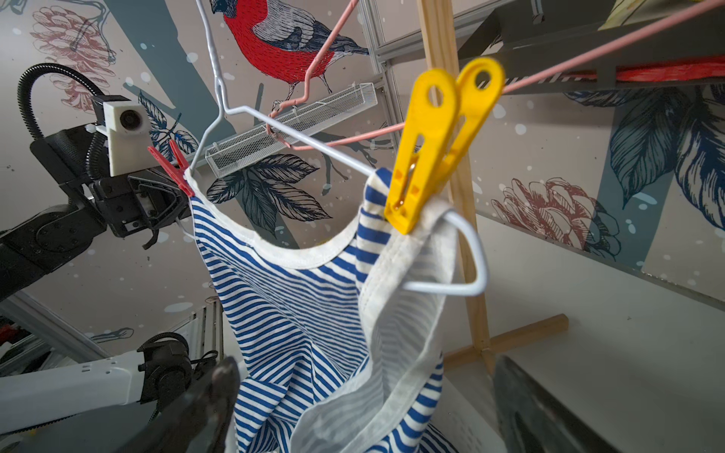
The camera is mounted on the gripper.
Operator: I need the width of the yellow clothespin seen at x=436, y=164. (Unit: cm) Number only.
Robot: 2.1
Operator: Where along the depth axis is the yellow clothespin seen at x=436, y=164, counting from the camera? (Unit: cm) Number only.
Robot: 7.6
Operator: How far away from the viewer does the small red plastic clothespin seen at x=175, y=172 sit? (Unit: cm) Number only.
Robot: 26.4
